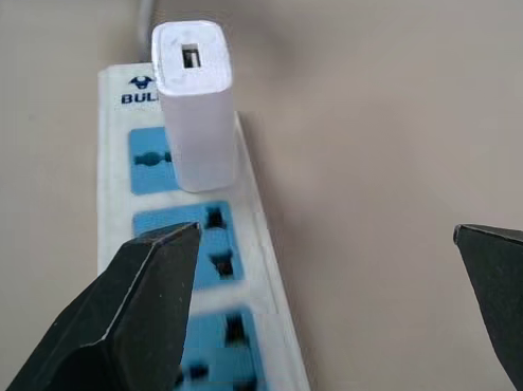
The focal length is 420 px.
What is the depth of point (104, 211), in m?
0.162
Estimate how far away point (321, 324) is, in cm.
17.2
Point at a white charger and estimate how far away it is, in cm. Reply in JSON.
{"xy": [196, 103], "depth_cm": 14.0}
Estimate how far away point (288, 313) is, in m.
0.155
